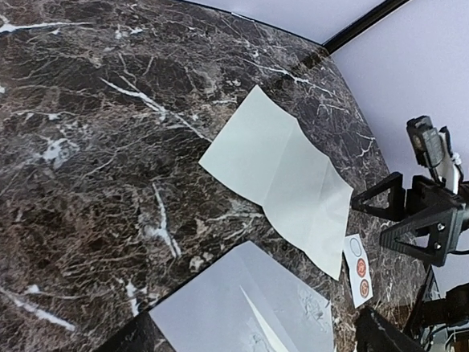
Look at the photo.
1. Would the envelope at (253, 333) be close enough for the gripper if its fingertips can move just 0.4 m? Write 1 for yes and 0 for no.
1
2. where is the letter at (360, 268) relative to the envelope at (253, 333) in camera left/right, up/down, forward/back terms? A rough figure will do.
right 0.17 m, up 0.01 m, forward 0.16 m
